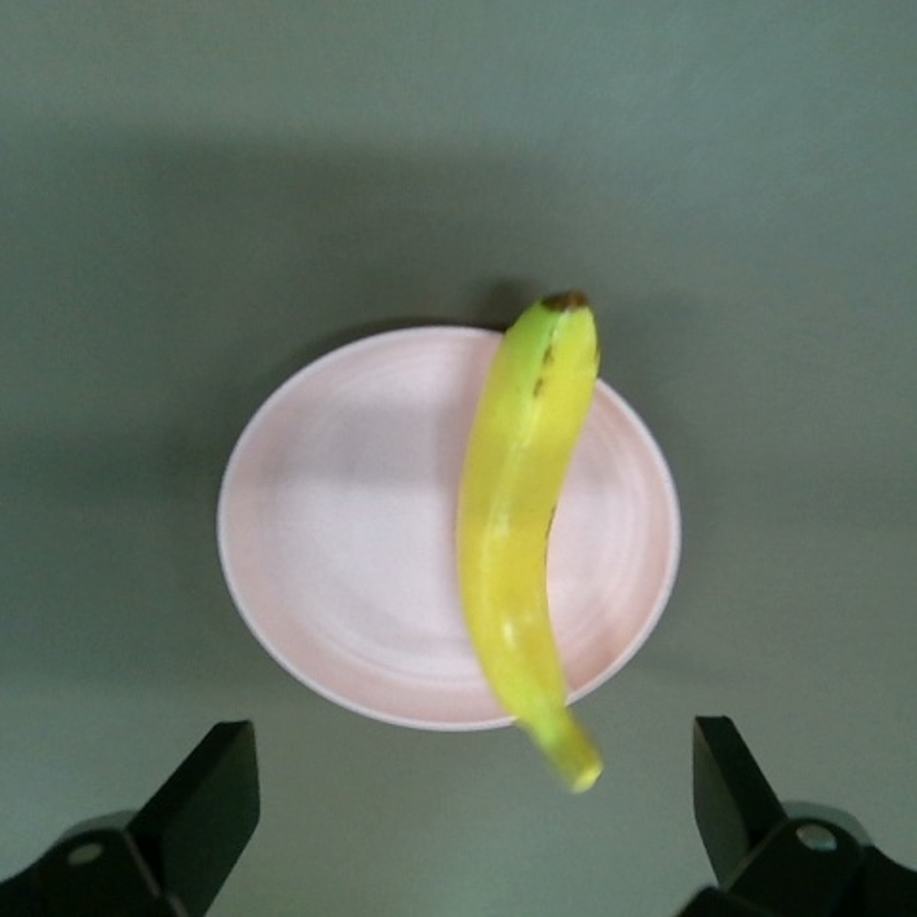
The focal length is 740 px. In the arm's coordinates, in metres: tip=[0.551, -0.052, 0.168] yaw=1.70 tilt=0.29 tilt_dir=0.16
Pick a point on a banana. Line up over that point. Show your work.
Banana: at (524, 516)
Going straight down, the gripper lands at: (488, 486)
Error right in the picture ≈ 0.013 m
Error up in the picture ≈ -0.012 m
Picture right, in the arm's axes = (cos(yaw), sin(yaw)) = (cos(1.70), sin(1.70)) = (-0.129, 0.992)
Picture up, in the arm's axes = (-sin(yaw), cos(yaw)) = (-0.992, -0.129)
Move = error right * picture right + error up * picture up = 0.013 * (-0.129, 0.992) + (-0.012) * (-0.992, -0.129) = (0.010, 0.014) m
Goal = tip + move = (0.551, -0.052) + (0.010, 0.014) = (0.561, -0.038) m
Length of the move = sqrt(0.010^2 + 0.014^2) = 0.017 m
Lined up before moving (within 0.02 m)? 0.017 < 0.02, so yes
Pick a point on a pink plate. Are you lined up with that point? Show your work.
Pink plate: at (331, 537)
Going straight down, the gripper lands at: (488, 486)
Error right in the picture ≈ -0.074 m
Error up in the picture ≈ -0.043 m
Picture right, in the arm's axes = (cos(yaw), sin(yaw)) = (cos(1.70), sin(1.70)) = (-0.129, 0.992)
Picture up, in the arm's axes = (-sin(yaw), cos(yaw)) = (-0.992, -0.129)
Move = error right * picture right + error up * picture up = -0.074 * (-0.129, 0.992) + (-0.043) * (-0.992, -0.129) = (0.052, -0.068) m
Goal = tip + move = (0.551, -0.052) + (0.052, -0.068) = (0.603, -0.120) m
Length of the move = sqrt(0.052^2 + (-0.068)^2) = 0.086 m
Lined up (within 0.02 m)? 0.086 >= 0.02, so no
